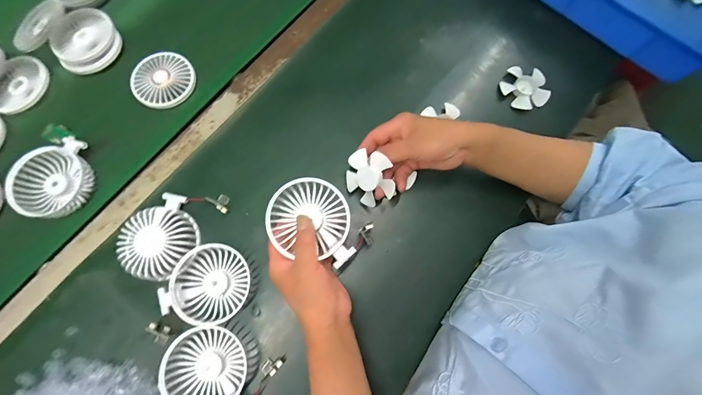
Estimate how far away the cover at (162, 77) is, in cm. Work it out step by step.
Edge pixels: (129, 80), (196, 80)
Actual size ≈ 9.7 cm
Apparent size = 196 - 129 = 67 px
Focal length ≈ 310 px
Distance = focal length · actual size / apparent size = 310 · 9.7 / 67 = 44.9 cm
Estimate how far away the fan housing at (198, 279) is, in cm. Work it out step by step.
Edge pixels: (178, 316), (241, 254)
Actual size ≈ 10.5 cm
Apparent size = √((241 - 178)² + (316 - 254)²) = 88 px
Distance = focal length · actual size / apparent size = 310 · 10.5 / 88 = 37.0 cm
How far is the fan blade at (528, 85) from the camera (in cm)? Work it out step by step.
Edge pixels: (500, 91), (551, 91)
Actual size ≈ 7.7 cm
Apparent size = 551 - 500 = 51 px
Distance = focal length · actual size / apparent size = 310 · 7.7 / 51 = 46.8 cm
